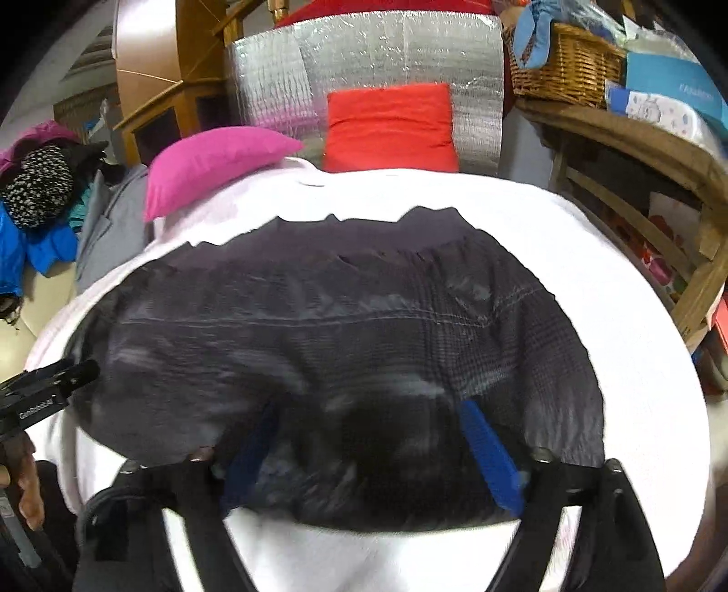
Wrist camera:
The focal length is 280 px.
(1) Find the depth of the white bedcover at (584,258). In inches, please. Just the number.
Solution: 13.5
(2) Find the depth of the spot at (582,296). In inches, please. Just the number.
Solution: 11.0
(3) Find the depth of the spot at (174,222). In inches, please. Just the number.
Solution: 22.6
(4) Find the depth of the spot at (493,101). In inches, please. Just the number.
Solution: 25.8
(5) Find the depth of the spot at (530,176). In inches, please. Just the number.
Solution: 33.4
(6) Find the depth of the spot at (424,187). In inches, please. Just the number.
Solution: 22.1
